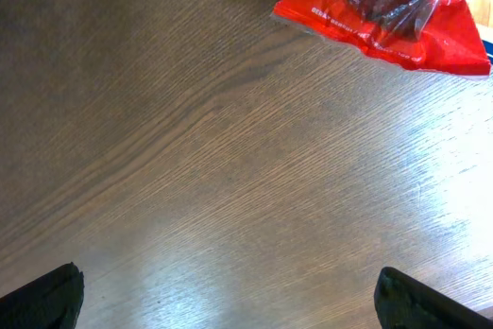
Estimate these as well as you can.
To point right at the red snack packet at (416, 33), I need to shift 9cm right and 7cm up.
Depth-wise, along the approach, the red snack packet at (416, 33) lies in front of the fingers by 9cm.
